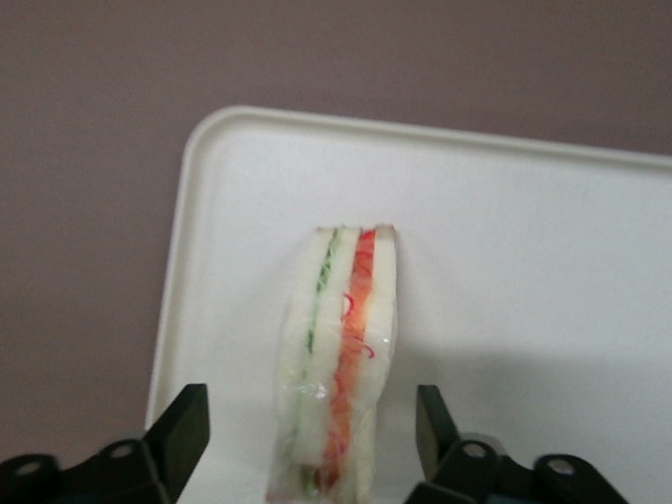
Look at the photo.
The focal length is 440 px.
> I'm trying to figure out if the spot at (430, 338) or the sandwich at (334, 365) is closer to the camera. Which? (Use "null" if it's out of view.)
the sandwich at (334, 365)
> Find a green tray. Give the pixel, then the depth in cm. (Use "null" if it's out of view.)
null
